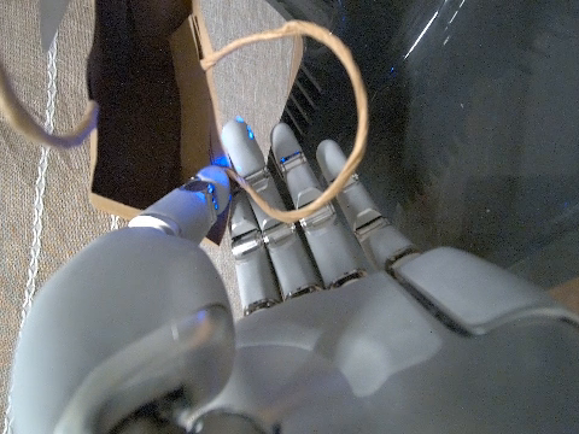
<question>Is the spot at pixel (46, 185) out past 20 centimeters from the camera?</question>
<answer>yes</answer>
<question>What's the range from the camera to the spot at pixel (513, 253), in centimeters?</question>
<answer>About 14.2 centimeters.</answer>
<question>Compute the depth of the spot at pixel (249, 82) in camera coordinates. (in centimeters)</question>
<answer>Estimated at 53.1 centimeters.</answer>
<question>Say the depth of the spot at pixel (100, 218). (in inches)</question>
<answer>Looks like 16.7 inches.</answer>
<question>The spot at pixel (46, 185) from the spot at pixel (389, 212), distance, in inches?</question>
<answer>My estimate is 19.6 inches.</answer>
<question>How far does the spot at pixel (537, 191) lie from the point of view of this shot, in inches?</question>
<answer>It's roughly 5.4 inches from the lens.</answer>
